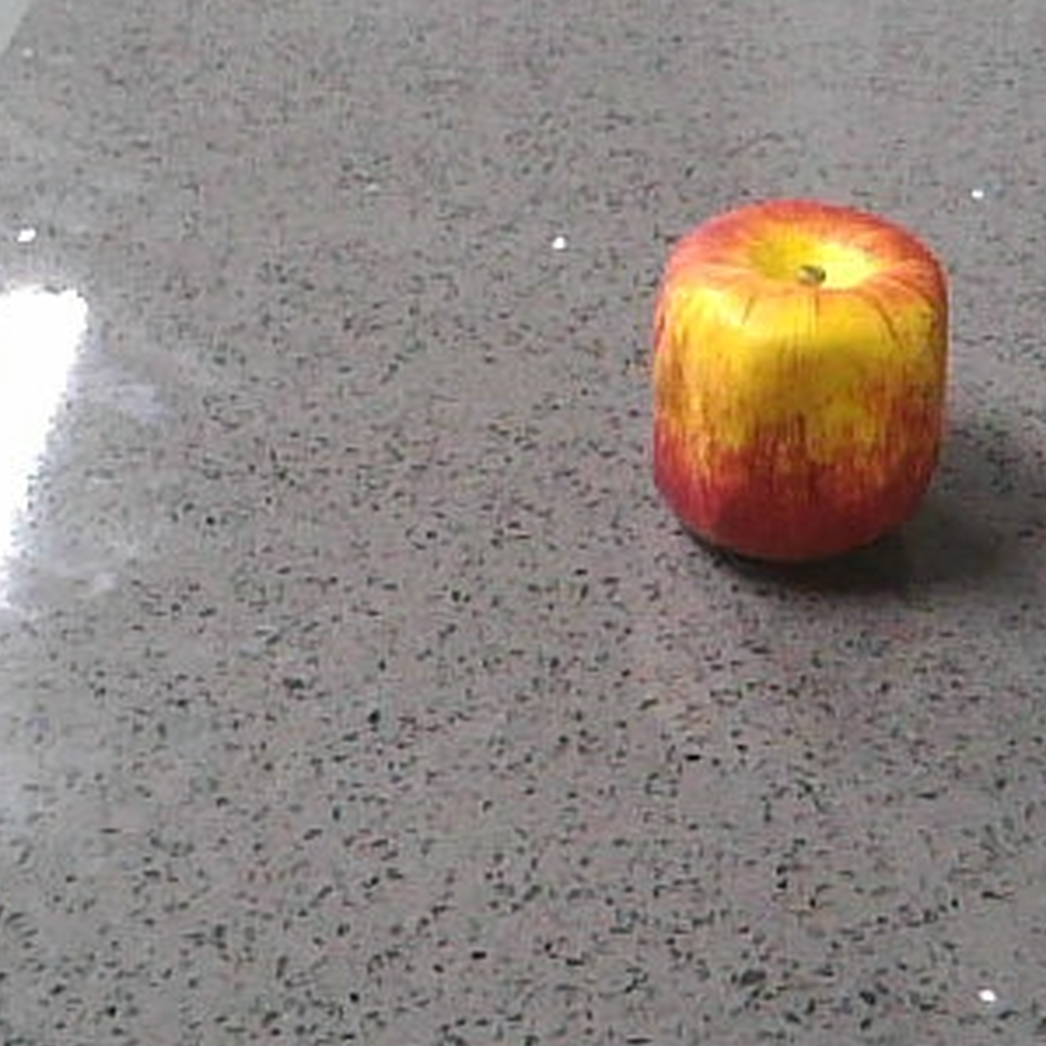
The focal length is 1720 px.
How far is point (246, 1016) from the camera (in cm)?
29.3
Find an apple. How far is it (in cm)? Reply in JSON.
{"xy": [799, 306], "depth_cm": 34.6}
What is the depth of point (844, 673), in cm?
35.7
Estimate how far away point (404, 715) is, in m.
0.346
